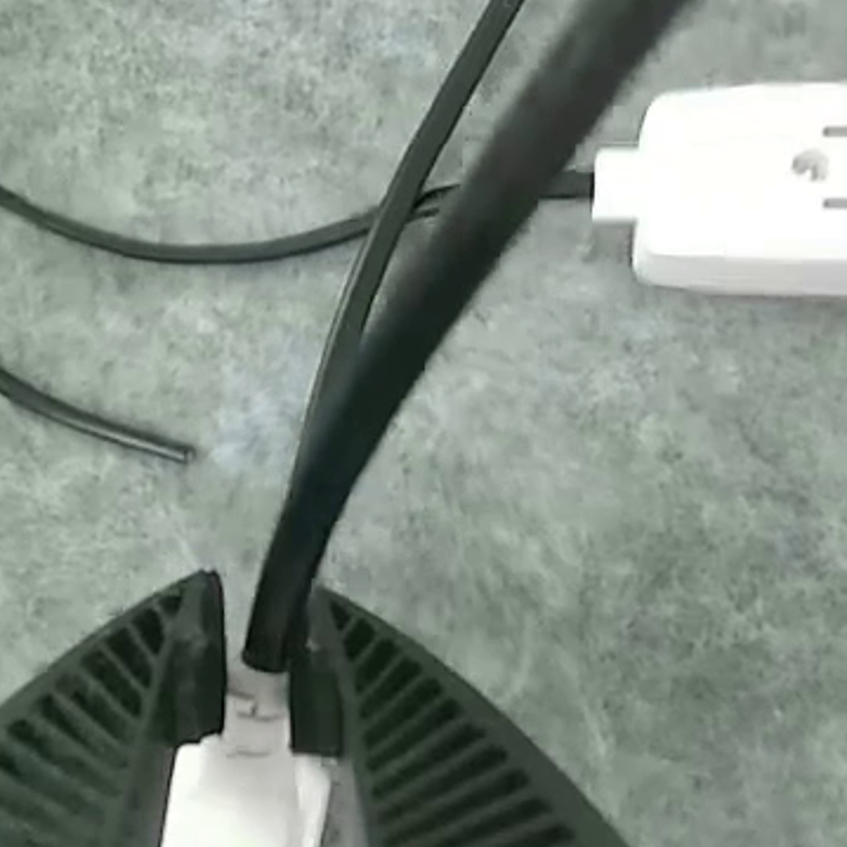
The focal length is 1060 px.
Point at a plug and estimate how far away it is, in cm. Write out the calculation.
Position in the image: (760, 187)
Edge pixels: (789, 86), (789, 293)
Size in pixels = 293 − 86 = 207 px
Physical size ≈ 3.3 cm
Depth = focal length × physical size / size in pixels = 1060 × 3.3 / 207 = 16.9 cm
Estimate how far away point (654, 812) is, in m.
0.169
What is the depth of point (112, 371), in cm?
19.0
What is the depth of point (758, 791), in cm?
16.9
